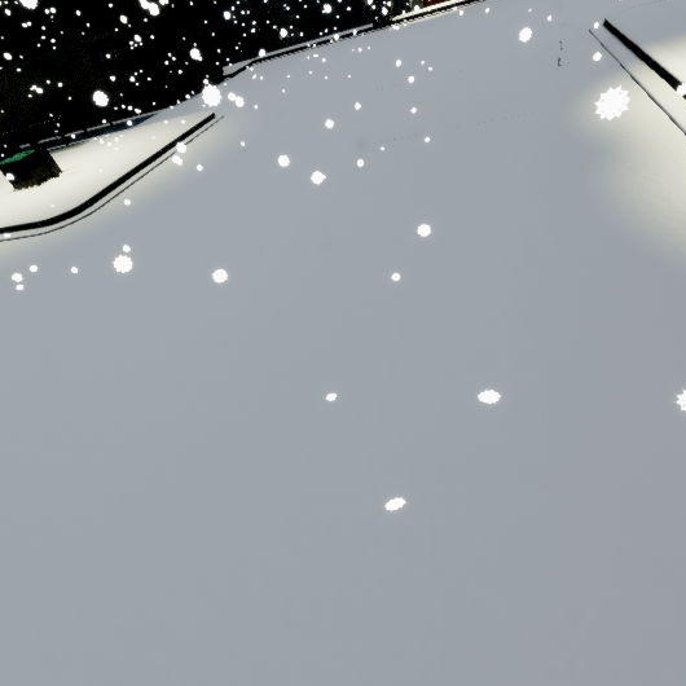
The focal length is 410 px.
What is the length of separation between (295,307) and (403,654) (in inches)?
178

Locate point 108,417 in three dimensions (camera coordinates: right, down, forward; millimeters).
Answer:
(-3043, 975, 5409)

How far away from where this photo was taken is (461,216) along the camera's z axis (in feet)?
22.9

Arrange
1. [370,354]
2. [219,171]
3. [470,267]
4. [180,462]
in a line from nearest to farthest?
[180,462] → [370,354] → [470,267] → [219,171]

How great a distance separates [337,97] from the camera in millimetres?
16366

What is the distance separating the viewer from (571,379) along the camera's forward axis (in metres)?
3.99

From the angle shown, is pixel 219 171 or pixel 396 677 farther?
pixel 219 171

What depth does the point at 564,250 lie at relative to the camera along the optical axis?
18.3 feet

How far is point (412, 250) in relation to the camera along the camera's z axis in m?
6.56

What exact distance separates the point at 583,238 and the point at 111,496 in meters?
6.62

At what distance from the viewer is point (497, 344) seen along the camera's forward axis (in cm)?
459

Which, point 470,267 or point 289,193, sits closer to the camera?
point 470,267

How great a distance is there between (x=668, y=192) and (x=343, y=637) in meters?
7.05

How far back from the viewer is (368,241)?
23.5ft

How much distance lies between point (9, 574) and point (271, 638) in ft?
9.44

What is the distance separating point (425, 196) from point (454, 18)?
2285 cm

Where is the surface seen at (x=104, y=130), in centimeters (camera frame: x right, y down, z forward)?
(-1460, -1298, 2629)

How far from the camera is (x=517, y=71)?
12708 mm

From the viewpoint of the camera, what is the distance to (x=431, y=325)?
5.12m

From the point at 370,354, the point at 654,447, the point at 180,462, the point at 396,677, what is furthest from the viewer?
the point at 370,354

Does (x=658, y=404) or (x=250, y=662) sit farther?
(x=658, y=404)

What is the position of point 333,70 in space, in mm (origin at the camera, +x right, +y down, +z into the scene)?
(-459, -13562, 21295)

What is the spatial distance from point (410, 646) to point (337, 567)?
768mm
